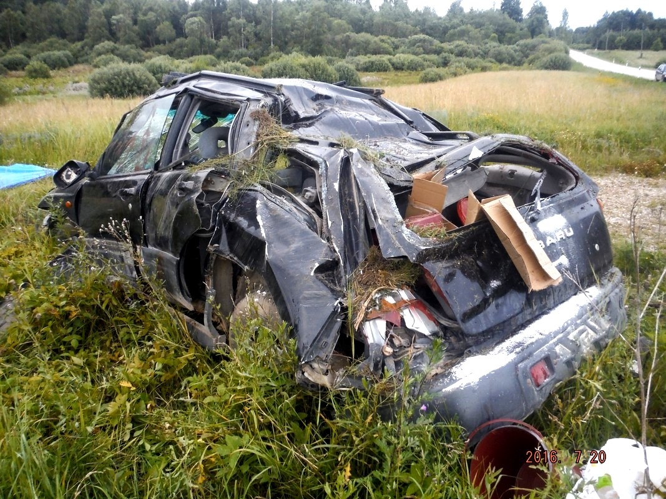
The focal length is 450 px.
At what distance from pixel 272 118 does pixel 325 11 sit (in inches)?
2053

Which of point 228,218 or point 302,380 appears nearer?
point 302,380

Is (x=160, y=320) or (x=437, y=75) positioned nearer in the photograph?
(x=160, y=320)

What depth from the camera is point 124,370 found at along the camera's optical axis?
2473mm

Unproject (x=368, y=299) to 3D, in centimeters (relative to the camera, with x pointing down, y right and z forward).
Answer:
(22, 15, 194)

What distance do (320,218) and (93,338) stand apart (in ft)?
6.31

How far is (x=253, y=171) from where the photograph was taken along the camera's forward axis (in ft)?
8.82

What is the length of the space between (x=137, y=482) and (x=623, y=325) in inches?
103

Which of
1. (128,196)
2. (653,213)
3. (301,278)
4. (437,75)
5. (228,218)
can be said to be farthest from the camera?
(437,75)

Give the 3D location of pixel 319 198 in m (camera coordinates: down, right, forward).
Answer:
(-0.26, -0.07, 2.30)

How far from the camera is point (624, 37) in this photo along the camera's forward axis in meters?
39.8

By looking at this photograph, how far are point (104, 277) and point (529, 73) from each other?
28888mm

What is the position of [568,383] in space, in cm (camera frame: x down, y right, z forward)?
(67, 118, 223)

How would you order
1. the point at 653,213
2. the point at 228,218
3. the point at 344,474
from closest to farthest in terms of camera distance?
1. the point at 344,474
2. the point at 228,218
3. the point at 653,213

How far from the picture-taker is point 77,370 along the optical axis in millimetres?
2693

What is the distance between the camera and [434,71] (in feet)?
102

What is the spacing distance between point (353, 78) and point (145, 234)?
75.3 ft

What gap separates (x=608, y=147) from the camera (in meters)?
8.38

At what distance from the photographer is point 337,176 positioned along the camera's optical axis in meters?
2.31

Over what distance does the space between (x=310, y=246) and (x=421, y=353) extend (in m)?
0.70

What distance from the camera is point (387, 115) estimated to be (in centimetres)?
386

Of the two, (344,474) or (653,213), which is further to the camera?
(653,213)

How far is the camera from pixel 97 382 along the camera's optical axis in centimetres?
258
